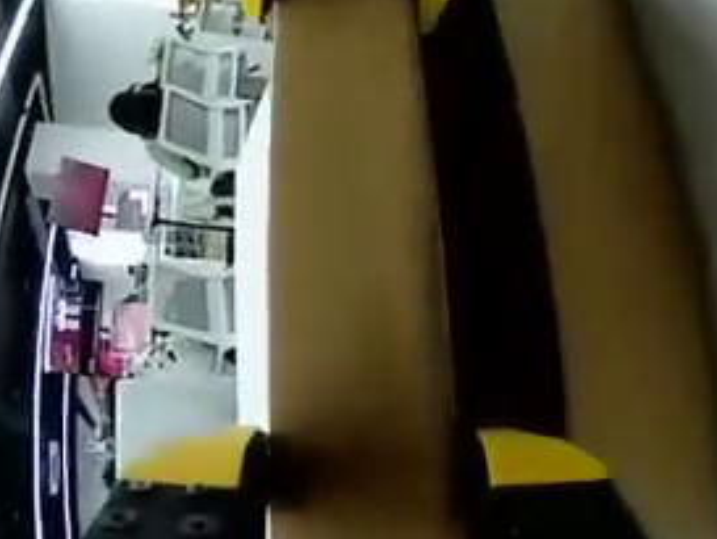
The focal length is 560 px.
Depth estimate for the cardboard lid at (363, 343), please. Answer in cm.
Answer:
approximately 12.7 centimeters
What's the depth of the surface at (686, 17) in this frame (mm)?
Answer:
approximately 185 millimeters
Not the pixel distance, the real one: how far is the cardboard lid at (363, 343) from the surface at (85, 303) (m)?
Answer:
approximately 3.852 meters
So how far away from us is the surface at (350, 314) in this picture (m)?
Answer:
approximately 0.129 meters
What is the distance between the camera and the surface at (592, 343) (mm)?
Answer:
approximately 152 millimeters
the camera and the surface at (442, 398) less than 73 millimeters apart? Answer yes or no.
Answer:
no
